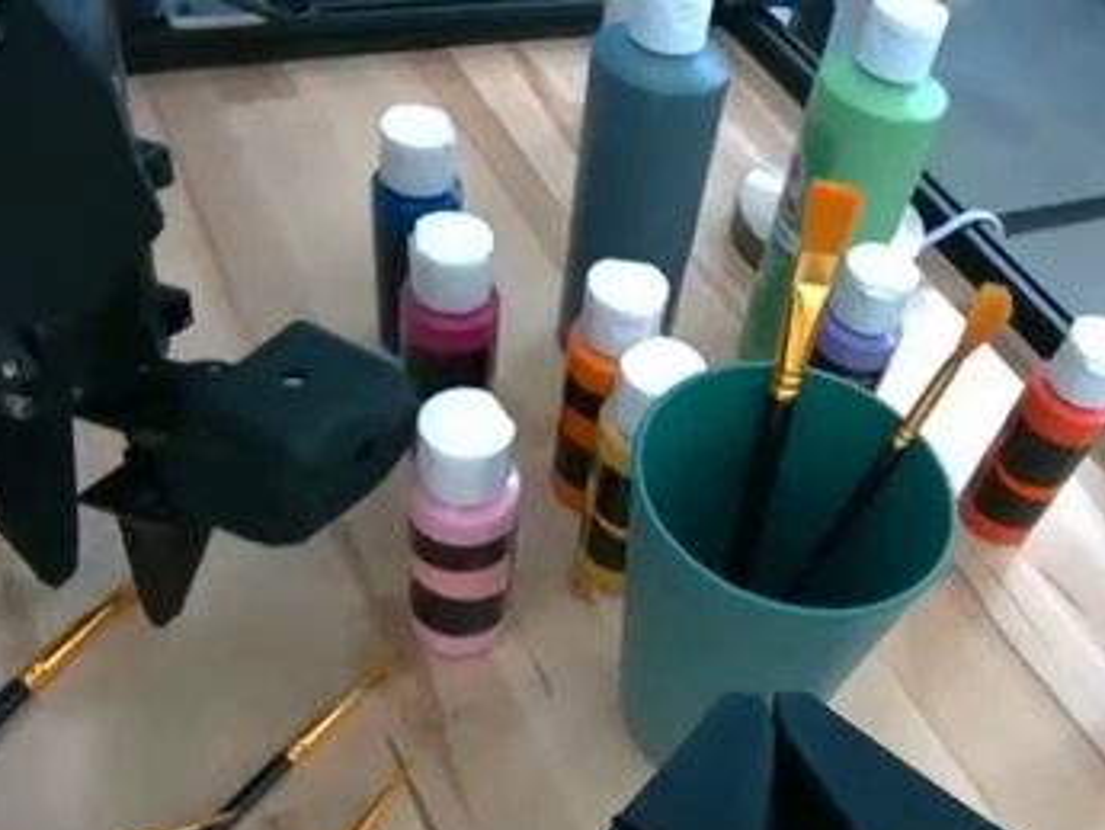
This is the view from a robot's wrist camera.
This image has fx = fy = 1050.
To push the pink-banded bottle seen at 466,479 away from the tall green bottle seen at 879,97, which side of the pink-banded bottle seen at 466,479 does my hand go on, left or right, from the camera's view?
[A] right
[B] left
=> A
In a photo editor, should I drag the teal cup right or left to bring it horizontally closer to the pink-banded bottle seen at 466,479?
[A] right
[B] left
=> B
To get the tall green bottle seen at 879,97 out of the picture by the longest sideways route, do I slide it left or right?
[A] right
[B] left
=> B
